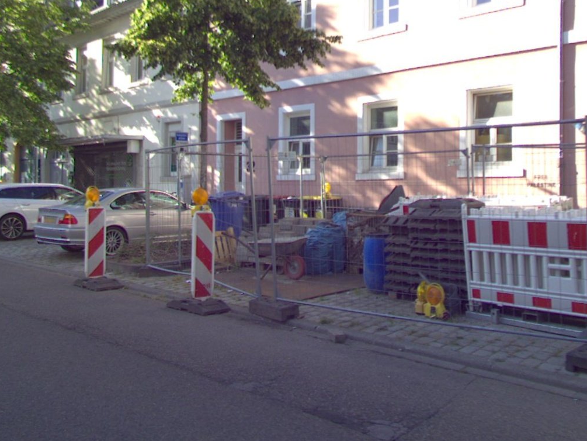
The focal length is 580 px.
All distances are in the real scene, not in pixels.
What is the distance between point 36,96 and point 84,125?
4.52 metres

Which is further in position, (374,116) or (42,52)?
(42,52)

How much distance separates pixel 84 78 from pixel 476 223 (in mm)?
23960

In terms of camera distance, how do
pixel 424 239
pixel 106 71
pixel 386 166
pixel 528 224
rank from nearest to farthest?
pixel 528 224 → pixel 424 239 → pixel 386 166 → pixel 106 71

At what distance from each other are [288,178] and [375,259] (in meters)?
7.87

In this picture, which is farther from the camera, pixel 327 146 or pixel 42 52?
pixel 42 52

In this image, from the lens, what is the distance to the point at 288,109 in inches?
655

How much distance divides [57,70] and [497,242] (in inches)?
826

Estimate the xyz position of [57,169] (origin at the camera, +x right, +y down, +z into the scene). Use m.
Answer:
(-11.05, -2.37, 28.08)

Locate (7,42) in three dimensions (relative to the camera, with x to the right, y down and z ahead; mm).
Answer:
(-9796, -5976, 20273)

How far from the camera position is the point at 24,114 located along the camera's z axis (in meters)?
19.5

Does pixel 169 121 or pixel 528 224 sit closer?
pixel 528 224

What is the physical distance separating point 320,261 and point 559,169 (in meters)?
5.55

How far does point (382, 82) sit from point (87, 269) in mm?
8015

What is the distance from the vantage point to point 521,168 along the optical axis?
468 inches

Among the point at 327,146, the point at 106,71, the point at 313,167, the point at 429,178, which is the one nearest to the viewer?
the point at 429,178

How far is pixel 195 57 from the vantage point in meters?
10.4

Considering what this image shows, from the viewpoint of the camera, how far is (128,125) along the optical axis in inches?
902

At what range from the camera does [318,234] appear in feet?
30.4

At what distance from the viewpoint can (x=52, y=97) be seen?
22842mm

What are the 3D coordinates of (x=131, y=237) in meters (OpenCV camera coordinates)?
(-3.34, 0.32, 12.39)

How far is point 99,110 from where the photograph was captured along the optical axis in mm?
24453

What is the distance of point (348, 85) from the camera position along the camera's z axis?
49.3 ft
